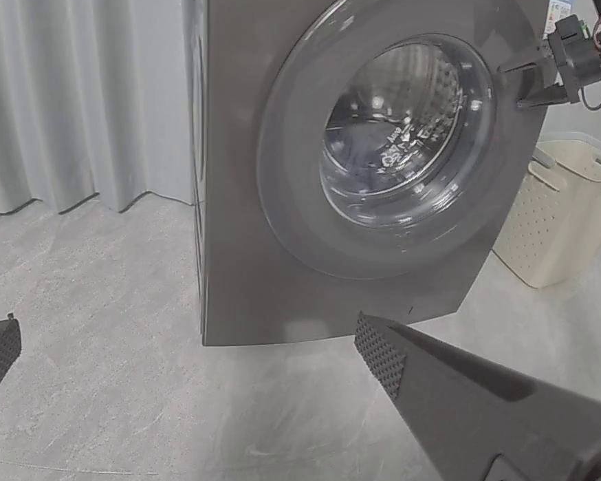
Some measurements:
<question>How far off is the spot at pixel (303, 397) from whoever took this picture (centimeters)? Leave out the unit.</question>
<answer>68.9</answer>
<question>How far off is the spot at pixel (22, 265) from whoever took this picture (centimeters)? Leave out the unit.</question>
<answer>74.4</answer>
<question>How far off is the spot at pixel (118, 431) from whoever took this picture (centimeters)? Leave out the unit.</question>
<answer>55.1</answer>
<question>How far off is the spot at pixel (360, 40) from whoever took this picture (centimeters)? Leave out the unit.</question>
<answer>39.6</answer>
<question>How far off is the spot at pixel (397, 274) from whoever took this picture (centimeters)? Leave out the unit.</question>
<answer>69.3</answer>
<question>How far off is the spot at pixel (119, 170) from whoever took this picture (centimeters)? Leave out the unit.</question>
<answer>90.8</answer>
